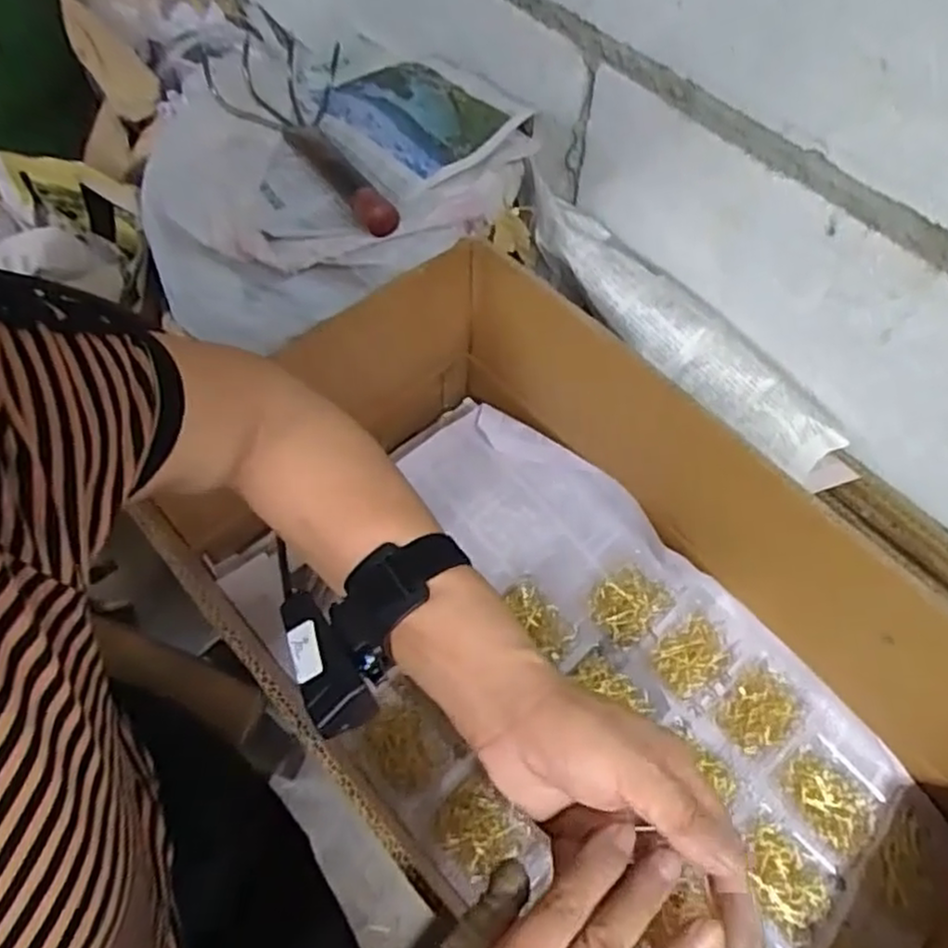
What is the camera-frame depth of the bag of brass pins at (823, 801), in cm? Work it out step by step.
Opposite edges: (784, 759), (868, 843)
True size across the line of sight ≈ 9.0 cm
Size in pixels = √((868 - 784)² + (843 - 759)²) = 119 px
Focal length ≈ 700 px
Depth = focal length × true size / size in pixels = 700 × 9.0 / 119 = 52.9 cm
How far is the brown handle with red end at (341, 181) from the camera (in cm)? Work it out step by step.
Opposite edges: (286, 127), (393, 233)
True size across the line of sight ≈ 12.3 cm
Size in pixels = √((393 - 286)² + (233 - 127)²) = 151 px
Depth = focal length × true size / size in pixels = 700 × 12.3 / 151 = 57.0 cm
